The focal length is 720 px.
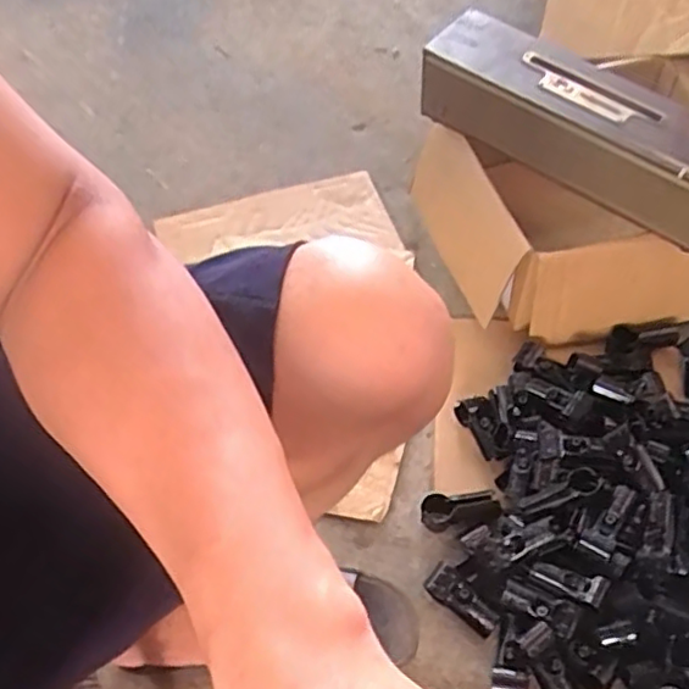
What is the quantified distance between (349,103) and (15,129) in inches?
36.98

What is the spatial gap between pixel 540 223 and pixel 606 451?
1.245 ft

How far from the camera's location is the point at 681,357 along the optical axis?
0.84m

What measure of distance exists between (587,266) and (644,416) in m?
0.19

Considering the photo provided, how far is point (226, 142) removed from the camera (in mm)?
1173

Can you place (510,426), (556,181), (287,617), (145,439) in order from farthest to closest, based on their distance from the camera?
(556,181) > (510,426) > (145,439) > (287,617)

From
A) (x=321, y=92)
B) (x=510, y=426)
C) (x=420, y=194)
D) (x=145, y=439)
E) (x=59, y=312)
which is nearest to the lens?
(x=145, y=439)

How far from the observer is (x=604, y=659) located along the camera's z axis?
629 millimetres

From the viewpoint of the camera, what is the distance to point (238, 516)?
274 mm

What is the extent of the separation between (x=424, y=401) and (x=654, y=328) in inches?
22.16

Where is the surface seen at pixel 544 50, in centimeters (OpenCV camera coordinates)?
(23.7, -33.6, 87.6)

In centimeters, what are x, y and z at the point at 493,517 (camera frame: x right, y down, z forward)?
(16.0, 18.6, 74.3)

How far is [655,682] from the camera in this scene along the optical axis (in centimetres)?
62.0

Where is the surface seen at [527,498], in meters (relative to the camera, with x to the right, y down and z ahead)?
(0.189, 0.159, 0.713)

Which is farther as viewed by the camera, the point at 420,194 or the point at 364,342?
the point at 420,194

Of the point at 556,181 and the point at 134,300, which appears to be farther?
the point at 556,181

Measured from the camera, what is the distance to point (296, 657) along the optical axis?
0.786ft

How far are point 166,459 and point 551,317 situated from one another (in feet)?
2.36

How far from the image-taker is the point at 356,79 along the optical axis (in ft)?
4.07

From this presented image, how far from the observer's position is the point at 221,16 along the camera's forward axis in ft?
4.66

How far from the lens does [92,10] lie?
57.02 inches

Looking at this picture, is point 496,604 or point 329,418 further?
point 496,604

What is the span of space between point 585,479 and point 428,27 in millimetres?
938
